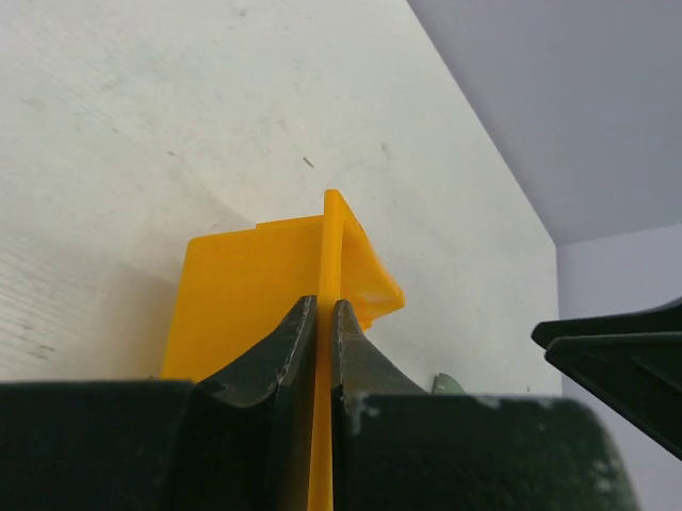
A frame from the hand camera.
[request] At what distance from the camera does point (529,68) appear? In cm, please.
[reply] 63.8 centimetres
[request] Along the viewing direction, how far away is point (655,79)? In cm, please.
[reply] 60.6 centimetres
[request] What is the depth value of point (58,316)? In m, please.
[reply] 0.196 metres
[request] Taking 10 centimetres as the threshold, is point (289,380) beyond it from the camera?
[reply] No
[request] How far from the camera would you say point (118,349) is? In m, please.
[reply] 0.214 metres
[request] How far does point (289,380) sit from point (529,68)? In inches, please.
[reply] 28.0 inches
